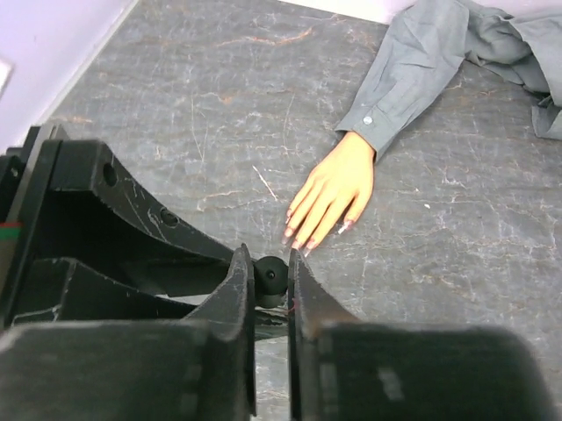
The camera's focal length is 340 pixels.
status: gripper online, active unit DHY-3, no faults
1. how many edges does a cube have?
twelve edges
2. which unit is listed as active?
unit DHY-3
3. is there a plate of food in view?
no, there isn't
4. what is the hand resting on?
the hand is resting on a grey, marbled surface.
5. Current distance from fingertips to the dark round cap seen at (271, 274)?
1.1 cm
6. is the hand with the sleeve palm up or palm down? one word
down
